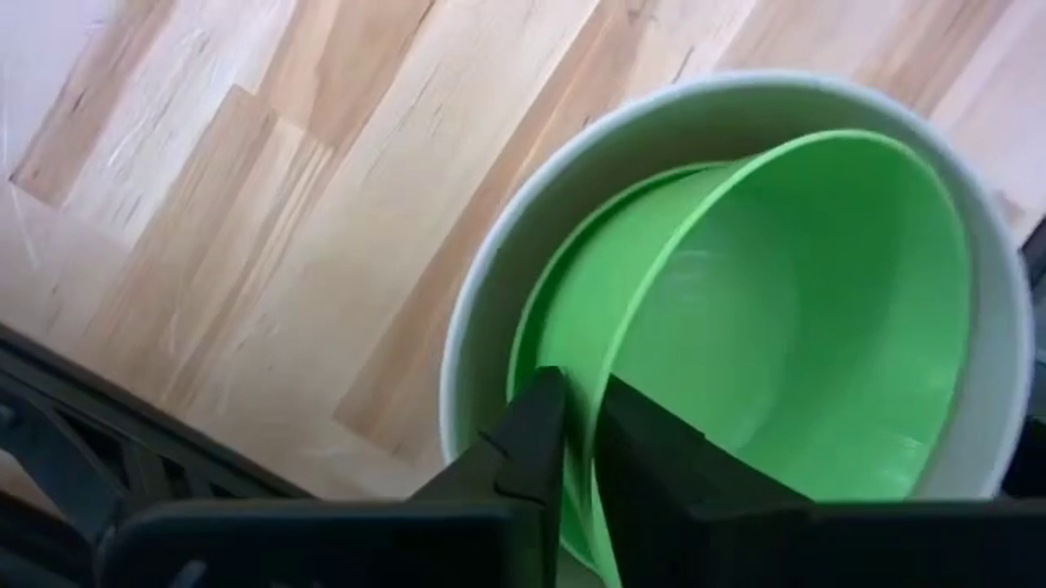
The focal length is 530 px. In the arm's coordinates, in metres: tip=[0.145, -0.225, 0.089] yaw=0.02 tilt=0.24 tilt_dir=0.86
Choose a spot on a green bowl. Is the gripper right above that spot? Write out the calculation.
Green bowl: pixel (757, 286)
Going straight down, the gripper lands at: (516, 311)
Offset right in the picture ≈ 0.068 m
Offset up in the picture ≈ 0.014 m
Picture right, in the arm's axes = (cos(yaw), sin(yaw)) = (cos(0.02), sin(0.02)) = (1.000, 0.020)
Picture up, in the arm's axes = (-sin(yaw), cos(yaw)) = (-0.020, 1.000)
Move = offset right × picture right + offset up × picture up = 0.068 × (1.000, 0.020) + 0.014 × (-0.020, 1.000) = (0.068, 0.015) m
Goal = tip + move = (0.145, -0.225) + (0.068, 0.015) = (0.213, -0.210) m
Distance to move = √(0.068² + 0.015²) = 0.070 m
Lined up (within 0.02 m)? 0.070 ≥ 0.02, so no
